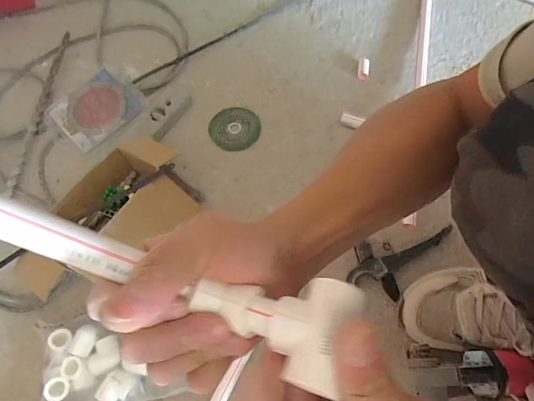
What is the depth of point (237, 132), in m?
0.658
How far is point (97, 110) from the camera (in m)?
0.659
